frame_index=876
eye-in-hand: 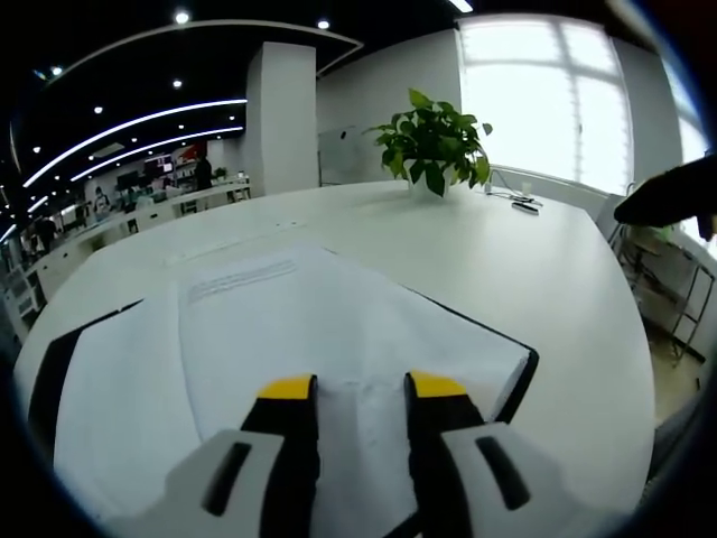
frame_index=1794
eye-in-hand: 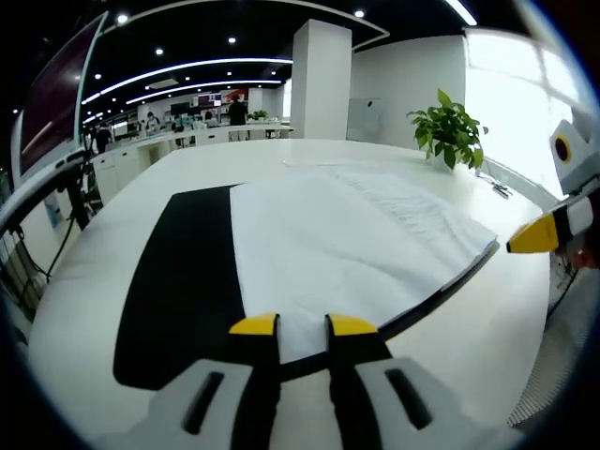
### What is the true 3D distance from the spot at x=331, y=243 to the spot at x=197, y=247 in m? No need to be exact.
Measured point to point, the spot at x=331, y=243 and the spot at x=197, y=247 are 0.14 metres apart.

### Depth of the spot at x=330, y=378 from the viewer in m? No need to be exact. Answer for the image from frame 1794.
The spot at x=330, y=378 lies at roughly 0.09 metres from the camera.

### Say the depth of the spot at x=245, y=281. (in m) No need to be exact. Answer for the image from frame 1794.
The camera's distance to the spot at x=245, y=281 comes out to 0.15 metres.

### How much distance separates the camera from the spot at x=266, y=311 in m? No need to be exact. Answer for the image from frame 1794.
The spot at x=266, y=311 is at a depth of 0.13 metres.

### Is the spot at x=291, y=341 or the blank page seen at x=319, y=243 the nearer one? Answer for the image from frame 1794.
The spot at x=291, y=341 and the blank page seen at x=319, y=243 differ in depth, and the closer of them is the spot at x=291, y=341.

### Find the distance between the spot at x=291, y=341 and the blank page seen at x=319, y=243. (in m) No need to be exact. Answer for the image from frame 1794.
As the crow flies, the spot at x=291, y=341 to the blank page seen at x=319, y=243 is 0.11 metres.

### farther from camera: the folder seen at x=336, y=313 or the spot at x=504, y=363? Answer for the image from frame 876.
Out of the folder seen at x=336, y=313 and the spot at x=504, y=363, the one further from the camera is the folder seen at x=336, y=313.

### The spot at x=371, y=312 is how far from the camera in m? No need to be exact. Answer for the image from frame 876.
The scene depth at the spot at x=371, y=312 is 0.17 metres.

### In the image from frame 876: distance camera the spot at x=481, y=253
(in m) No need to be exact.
In camera coordinates, the spot at x=481, y=253 has a depth of 0.30 metres.

